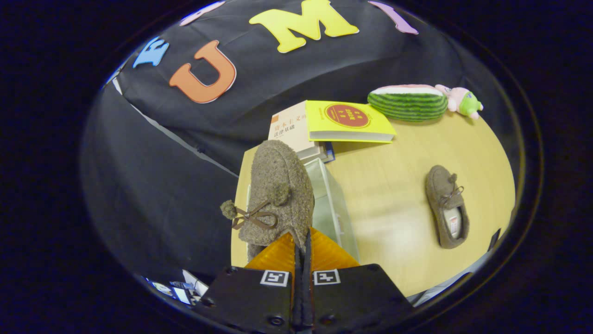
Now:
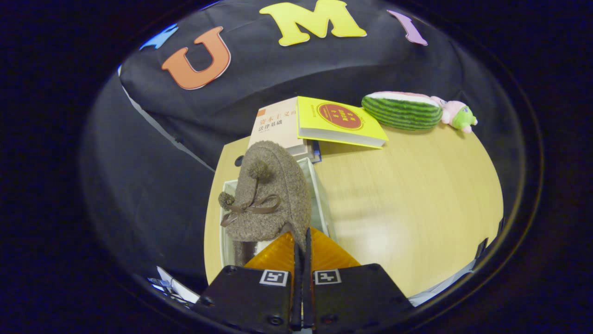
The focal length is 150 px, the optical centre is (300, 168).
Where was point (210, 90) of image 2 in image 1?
[223, 102]
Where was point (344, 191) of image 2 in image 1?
[358, 187]
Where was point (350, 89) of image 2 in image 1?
[355, 86]
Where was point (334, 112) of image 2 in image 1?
[341, 112]
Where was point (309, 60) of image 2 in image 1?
[311, 64]
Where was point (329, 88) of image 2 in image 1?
[335, 88]
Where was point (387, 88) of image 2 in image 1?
[391, 81]
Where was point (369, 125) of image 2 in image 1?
[377, 121]
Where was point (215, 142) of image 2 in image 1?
[236, 150]
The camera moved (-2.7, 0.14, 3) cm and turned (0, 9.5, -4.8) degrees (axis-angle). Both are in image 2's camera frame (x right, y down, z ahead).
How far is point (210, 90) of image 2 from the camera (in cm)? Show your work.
Same point in image 1: (223, 102)
Lens distortion: too large to triangulate
Depth by eye ~ 46.4 cm
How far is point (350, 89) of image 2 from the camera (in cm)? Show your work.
Same point in image 1: (355, 86)
Lens distortion: too large to triangulate
Depth by eye ~ 52.1 cm
